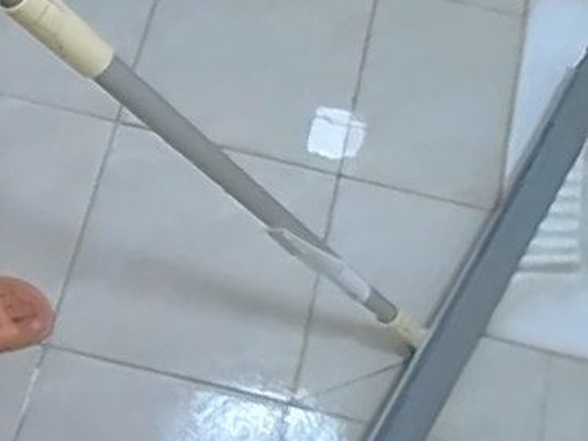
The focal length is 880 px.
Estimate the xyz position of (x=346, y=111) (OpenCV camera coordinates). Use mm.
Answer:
(69, -146, 1166)

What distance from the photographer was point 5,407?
1.027 metres

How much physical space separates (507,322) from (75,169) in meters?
0.577

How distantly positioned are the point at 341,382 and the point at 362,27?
480 millimetres

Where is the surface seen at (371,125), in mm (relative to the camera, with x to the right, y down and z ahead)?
(102, -126, 1162)

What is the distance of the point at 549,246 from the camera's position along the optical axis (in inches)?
44.59

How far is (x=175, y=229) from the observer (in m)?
1.106

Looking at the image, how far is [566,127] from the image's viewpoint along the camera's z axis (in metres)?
1.119

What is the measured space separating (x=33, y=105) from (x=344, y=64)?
0.414 meters

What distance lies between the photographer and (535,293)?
1.121 m

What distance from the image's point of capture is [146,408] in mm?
1039

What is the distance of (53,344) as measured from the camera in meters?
1.039

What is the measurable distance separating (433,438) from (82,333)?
435mm

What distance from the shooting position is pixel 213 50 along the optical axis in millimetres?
1176

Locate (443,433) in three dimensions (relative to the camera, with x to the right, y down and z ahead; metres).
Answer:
(0.175, 0.251, 1.055)

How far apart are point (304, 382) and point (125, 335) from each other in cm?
22.1

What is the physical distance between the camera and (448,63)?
3.893 ft
